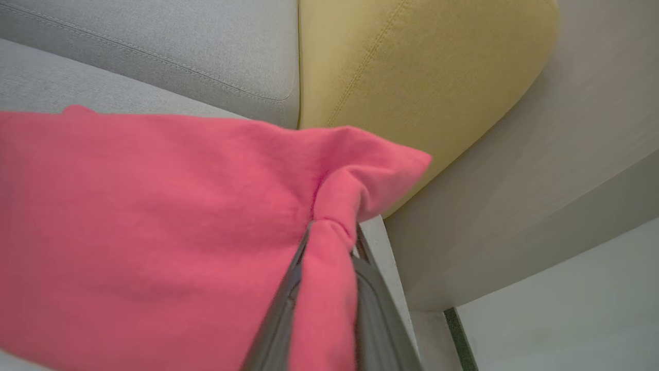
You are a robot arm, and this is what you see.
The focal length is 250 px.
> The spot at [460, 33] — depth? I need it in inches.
approx. 13 inches
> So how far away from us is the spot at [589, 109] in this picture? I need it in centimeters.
approx. 35 centimeters
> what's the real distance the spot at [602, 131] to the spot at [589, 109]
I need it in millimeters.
approx. 41 millimeters
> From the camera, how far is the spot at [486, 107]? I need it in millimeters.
approx. 411 millimeters
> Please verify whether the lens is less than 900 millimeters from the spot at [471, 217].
yes
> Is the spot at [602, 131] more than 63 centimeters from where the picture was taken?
no
